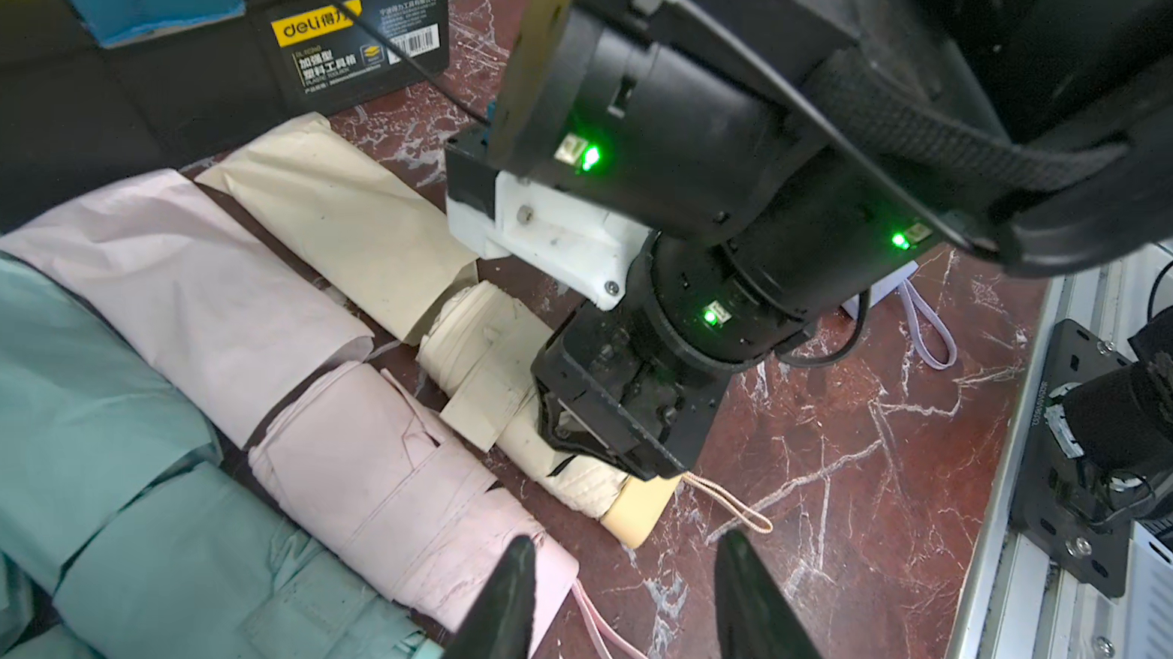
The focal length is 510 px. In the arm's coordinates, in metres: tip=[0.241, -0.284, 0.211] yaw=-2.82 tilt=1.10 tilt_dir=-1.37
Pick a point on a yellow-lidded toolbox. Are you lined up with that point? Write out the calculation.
Yellow-lidded toolbox: pixel (113, 39)
Where the gripper would land if lowered vertically: (532, 608)
Gap right in the picture: about -0.230 m
Gap up in the picture: about 0.208 m
Picture right, in the arm's axes = (cos(yaw), sin(yaw)) = (cos(-2.82), sin(-2.82)) = (-0.949, -0.316)
Picture up, in the arm's axes = (-sin(yaw), cos(yaw)) = (0.316, -0.949)
Move = gap right * picture right + gap up * picture up = -0.230 * (-0.949, -0.316) + 0.208 * (0.316, -0.949) = (0.284, -0.125) m
New position = tip + move = (0.241, -0.284) + (0.284, -0.125) = (0.525, -0.409) m
Length of the move = sqrt(0.284^2 + (-0.125)^2) = 0.310 m
Lined up (within 0.02 m)? 0.310 >= 0.02, so no
